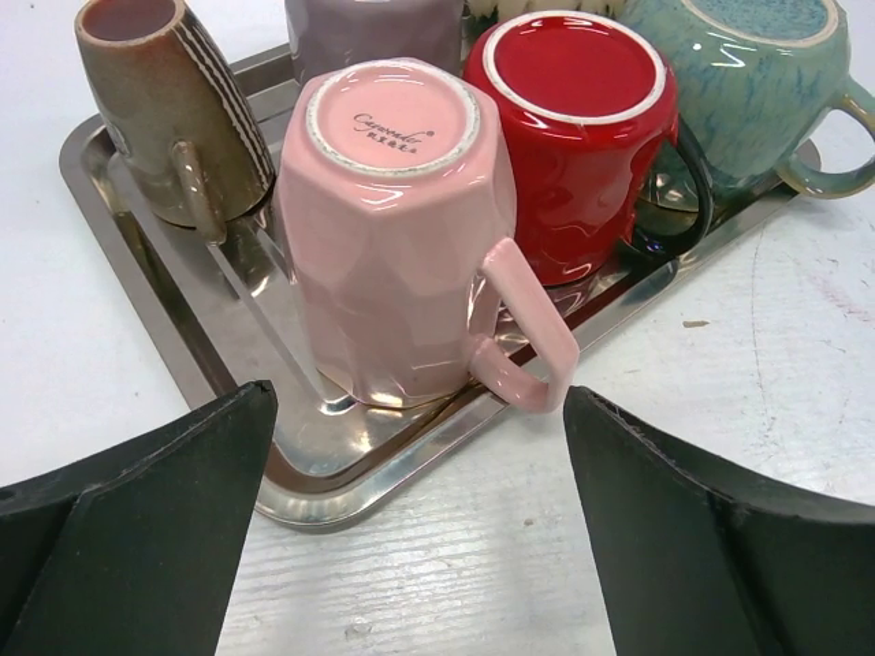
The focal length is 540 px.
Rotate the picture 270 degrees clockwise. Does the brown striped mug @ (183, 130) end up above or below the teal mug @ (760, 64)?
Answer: Below.
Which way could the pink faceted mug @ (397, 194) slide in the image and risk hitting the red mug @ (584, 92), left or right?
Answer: Right.
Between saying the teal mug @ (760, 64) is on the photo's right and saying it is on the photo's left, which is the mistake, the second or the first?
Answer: The second.
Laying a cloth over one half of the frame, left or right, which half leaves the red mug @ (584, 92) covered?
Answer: Right.
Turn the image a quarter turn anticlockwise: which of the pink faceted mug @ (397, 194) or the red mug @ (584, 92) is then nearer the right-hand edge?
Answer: The pink faceted mug.
